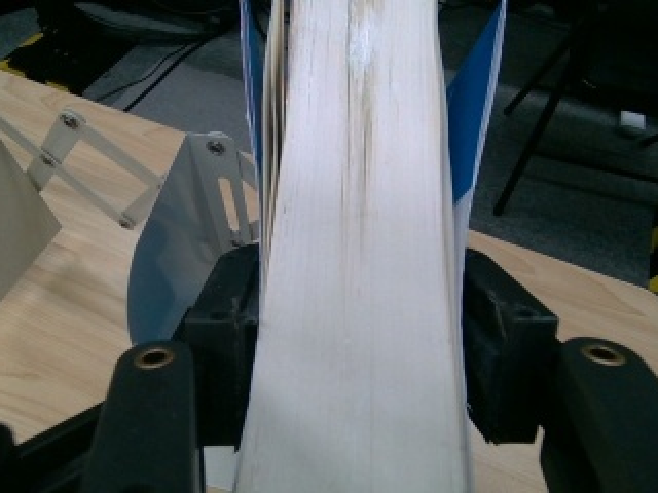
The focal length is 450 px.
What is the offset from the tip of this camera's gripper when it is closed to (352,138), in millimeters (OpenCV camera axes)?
(0, -27, -27)

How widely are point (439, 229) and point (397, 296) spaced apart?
1.5 centimetres

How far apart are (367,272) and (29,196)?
12.04 inches

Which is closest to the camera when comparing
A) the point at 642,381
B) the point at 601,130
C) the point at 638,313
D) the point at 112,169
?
the point at 642,381

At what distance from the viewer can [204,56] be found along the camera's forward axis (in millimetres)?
1512

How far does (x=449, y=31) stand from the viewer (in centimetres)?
170.0

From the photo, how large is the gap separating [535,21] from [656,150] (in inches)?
27.87

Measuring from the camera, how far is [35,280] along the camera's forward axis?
13.01 inches

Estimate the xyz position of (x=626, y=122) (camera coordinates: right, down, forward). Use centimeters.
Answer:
(92.9, -39.0, 142.6)

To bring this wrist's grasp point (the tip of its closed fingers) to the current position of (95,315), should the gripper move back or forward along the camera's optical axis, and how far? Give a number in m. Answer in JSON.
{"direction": "forward", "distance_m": 0.207}

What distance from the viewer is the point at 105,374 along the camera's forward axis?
29.8 cm

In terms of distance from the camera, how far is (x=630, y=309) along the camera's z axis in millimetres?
358

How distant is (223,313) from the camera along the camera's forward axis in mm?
73

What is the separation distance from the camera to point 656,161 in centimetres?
138.8

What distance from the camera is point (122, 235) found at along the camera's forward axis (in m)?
0.36

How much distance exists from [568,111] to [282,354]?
66.33 inches

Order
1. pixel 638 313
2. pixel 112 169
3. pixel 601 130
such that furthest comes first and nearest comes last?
pixel 601 130, pixel 112 169, pixel 638 313

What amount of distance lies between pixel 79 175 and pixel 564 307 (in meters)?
0.42

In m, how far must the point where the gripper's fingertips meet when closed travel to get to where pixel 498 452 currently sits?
0.24

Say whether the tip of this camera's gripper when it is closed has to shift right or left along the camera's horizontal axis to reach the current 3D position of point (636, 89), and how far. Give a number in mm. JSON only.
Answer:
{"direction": "right", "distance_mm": 604}

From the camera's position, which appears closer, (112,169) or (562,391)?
(562,391)

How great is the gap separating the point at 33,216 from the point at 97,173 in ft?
0.32

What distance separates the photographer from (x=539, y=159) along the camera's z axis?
1360 millimetres

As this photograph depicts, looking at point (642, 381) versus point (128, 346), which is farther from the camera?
point (128, 346)

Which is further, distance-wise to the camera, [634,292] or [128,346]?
[634,292]

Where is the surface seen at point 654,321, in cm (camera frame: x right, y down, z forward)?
(25.3, 5.8, 35.4)

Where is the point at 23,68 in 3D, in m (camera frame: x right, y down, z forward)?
(-0.967, -0.564, 1.367)
